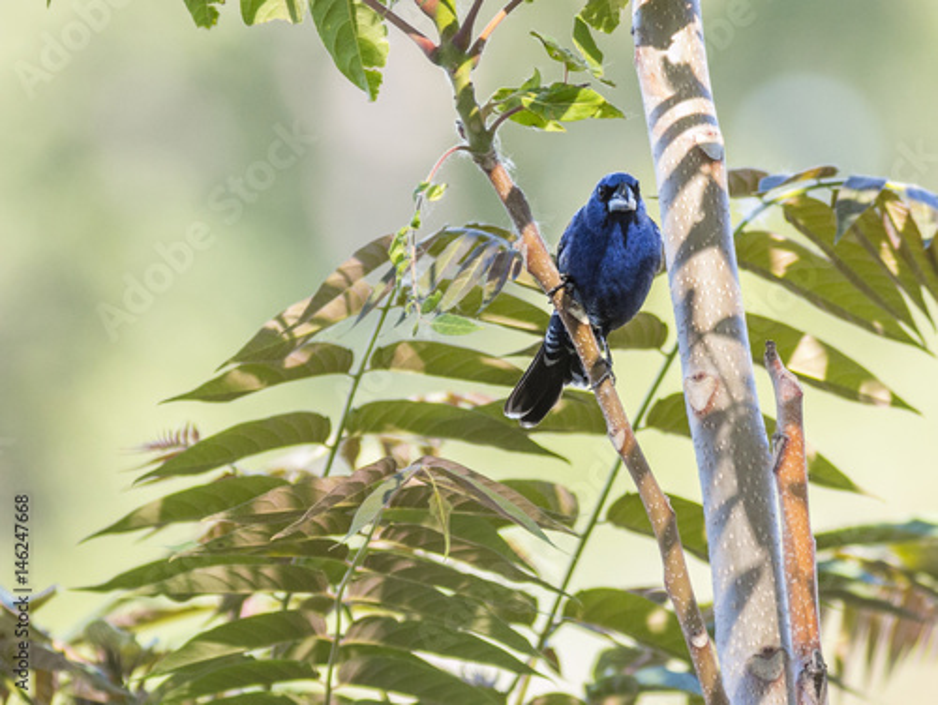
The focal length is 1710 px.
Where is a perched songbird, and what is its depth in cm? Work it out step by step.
Position in the image: (597, 285)
Opposite edges: (529, 424), (636, 180)
Span in the image = √((636 − 529)² + (424 − 180)²) = 266 px
Real span ≈ 15.6 cm
Depth = focal length × real span ÷ span in the image = 1710 × 15.6 ÷ 266 = 100.3 cm
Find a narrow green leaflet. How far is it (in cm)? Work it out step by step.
Position in the image: (441, 424)
Opposite edges: (353, 411), (561, 458)
Span in the image = √((561 − 353)² + (458 − 411)²) = 213 px
Real span ≈ 10.0 cm
Depth = focal length × real span ÷ span in the image = 1710 × 10.0 ÷ 213 = 80.3 cm
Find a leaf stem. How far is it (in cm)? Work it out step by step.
Position in the image: (355, 387)
Opposite edges: (323, 475), (391, 293)
Span in the image = √((391 − 323)² + (475 − 293)²) = 194 px
Real span ≈ 9.1 cm
Depth = focal length × real span ÷ span in the image = 1710 × 9.1 ÷ 194 = 80.2 cm
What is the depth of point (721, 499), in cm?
61.1
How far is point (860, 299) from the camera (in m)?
0.838
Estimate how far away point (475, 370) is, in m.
0.823
